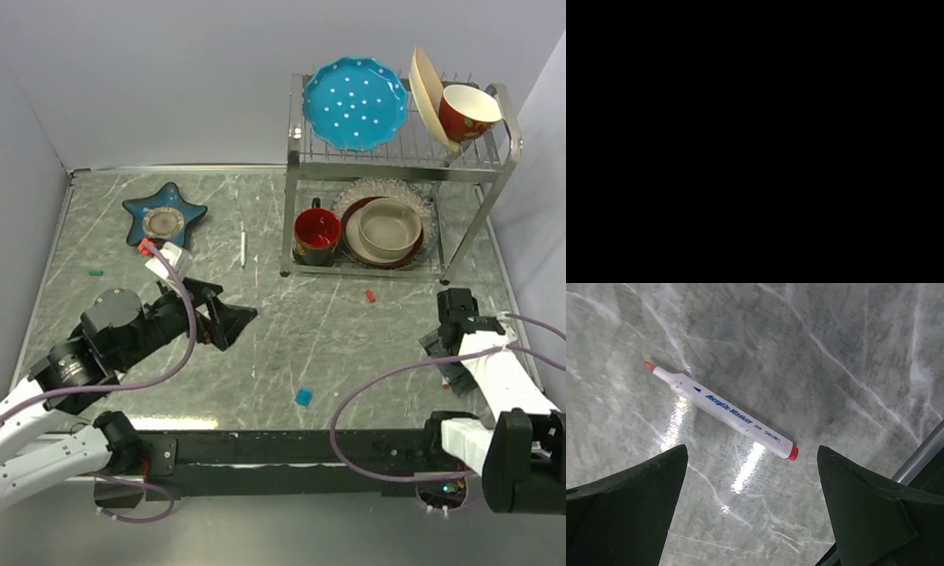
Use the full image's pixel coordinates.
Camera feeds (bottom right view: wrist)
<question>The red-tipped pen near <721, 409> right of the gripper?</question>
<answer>nope</answer>
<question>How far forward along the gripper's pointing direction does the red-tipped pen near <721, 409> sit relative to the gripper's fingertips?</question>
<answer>1.8cm</answer>
